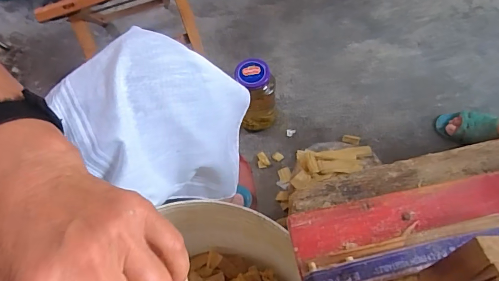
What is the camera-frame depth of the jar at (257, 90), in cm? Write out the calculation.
Edge pixels: (252, 58), (262, 130)
Real span across the view ≈ 16.4 cm
Span in pixels = √((262 − 252)² + (130 − 58)²) = 73 px
Focal length ≈ 370 px
Depth = focal length × real span ÷ span in pixels = 370 × 16.4 ÷ 73 = 83.1 cm
